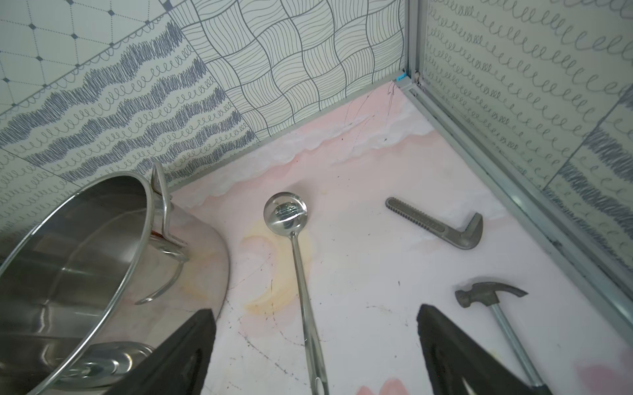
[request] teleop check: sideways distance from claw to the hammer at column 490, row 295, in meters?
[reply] right by 0.195
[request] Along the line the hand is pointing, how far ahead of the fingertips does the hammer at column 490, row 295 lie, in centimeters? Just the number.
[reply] 11.2
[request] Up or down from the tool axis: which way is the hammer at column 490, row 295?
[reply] down
